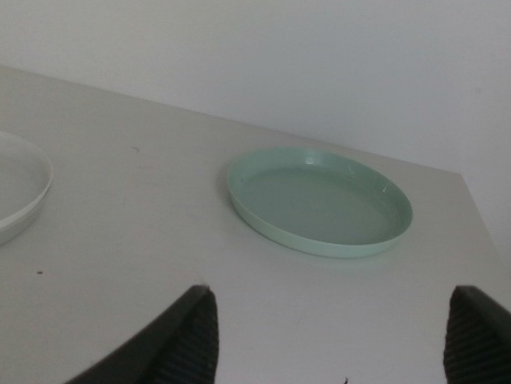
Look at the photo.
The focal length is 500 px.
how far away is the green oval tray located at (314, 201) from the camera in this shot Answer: That's 20.0 inches.
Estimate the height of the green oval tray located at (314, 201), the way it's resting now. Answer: I'd say 0.7 inches.
